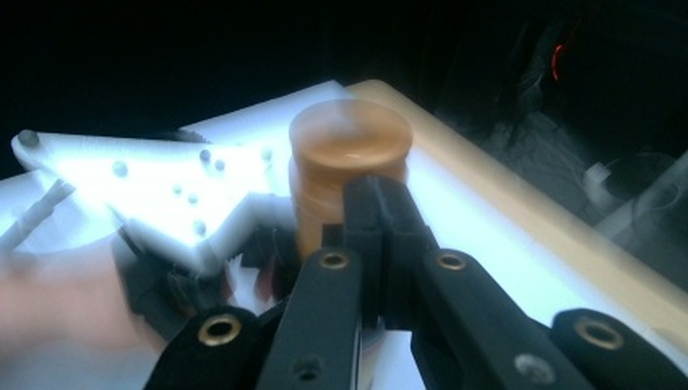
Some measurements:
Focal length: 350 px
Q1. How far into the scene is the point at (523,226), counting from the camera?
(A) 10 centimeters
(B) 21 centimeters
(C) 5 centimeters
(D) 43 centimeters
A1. (D)

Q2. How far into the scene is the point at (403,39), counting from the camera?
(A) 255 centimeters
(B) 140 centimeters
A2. (B)

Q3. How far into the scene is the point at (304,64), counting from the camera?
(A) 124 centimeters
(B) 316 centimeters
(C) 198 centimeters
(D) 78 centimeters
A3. (A)

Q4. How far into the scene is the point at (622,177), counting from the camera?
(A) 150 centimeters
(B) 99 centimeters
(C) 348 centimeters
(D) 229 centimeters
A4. (A)

